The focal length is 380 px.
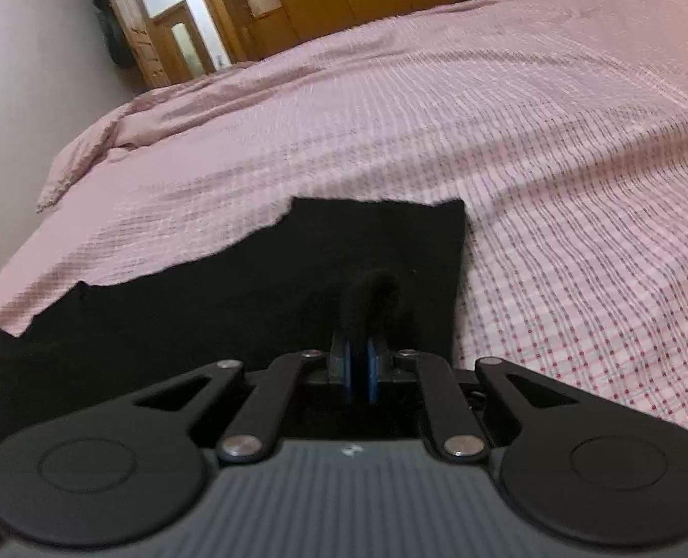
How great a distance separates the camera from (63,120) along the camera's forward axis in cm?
175.9

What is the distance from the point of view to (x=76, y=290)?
341 mm

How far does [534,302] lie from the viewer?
16.5 centimetres

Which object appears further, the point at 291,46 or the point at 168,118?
the point at 291,46

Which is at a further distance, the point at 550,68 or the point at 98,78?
the point at 98,78

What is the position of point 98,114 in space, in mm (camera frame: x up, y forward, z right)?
(1116, 2096, -1745)

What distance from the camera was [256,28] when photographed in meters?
2.314

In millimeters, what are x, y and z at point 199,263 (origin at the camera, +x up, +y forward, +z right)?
(11, 298, -119)

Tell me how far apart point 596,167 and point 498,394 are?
0.205 metres

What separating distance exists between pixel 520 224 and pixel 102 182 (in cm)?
84.9

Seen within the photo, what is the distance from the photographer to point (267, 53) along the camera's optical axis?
240.3 cm

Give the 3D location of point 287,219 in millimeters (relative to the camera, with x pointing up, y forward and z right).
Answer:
(46, 292, -44)

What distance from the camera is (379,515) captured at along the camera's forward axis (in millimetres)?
45

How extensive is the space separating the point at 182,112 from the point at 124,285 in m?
0.675

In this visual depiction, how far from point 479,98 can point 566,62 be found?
0.554 feet

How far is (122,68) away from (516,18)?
293.5 cm

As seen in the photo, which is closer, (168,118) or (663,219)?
(663,219)

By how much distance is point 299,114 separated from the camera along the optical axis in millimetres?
511

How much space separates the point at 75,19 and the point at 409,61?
2805 mm

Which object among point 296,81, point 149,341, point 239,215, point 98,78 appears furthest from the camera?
point 98,78

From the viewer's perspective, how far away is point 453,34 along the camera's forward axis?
0.663 m

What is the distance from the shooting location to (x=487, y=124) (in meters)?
0.290

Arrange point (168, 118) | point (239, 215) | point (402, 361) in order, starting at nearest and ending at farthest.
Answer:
point (402, 361) → point (239, 215) → point (168, 118)
